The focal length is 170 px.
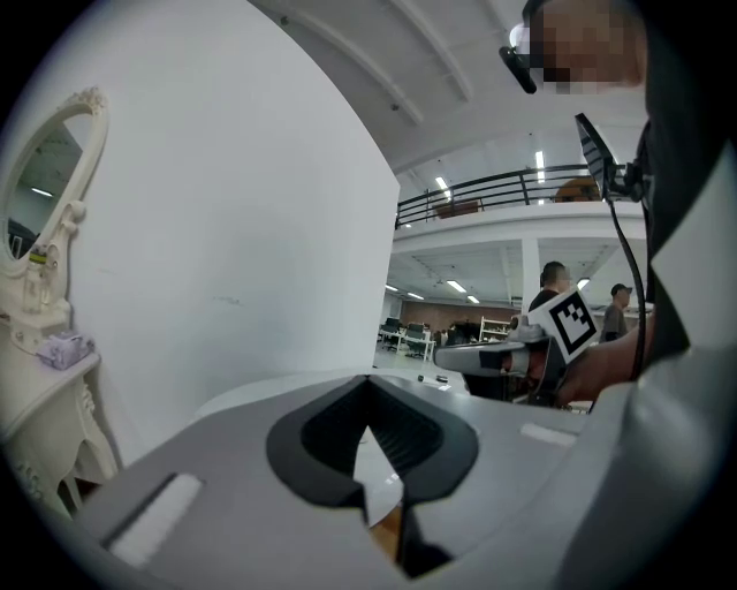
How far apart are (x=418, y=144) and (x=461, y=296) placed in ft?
15.72

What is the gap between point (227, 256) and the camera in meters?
0.50

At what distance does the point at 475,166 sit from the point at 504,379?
6.87m

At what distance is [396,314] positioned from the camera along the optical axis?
6.54 meters

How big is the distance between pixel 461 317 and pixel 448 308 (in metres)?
0.56

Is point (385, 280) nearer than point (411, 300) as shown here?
Yes

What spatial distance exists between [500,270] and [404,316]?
13.295 ft

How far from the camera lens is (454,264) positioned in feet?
12.72

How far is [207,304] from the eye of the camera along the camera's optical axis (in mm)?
457

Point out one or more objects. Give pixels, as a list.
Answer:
- oval mirror (46, 197)

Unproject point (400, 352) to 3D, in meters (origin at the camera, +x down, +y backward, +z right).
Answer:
(2.174, -6.391, 1.275)

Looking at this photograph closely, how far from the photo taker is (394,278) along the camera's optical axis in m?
5.43

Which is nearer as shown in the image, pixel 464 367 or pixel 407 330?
pixel 464 367

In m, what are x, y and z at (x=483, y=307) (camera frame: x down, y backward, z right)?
(0.430, -5.564, 4.173)

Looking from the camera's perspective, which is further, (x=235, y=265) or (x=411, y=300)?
(x=411, y=300)

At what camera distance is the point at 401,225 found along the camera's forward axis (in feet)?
12.24

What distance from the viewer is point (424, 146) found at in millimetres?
3414

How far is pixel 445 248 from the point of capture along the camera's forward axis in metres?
2.78
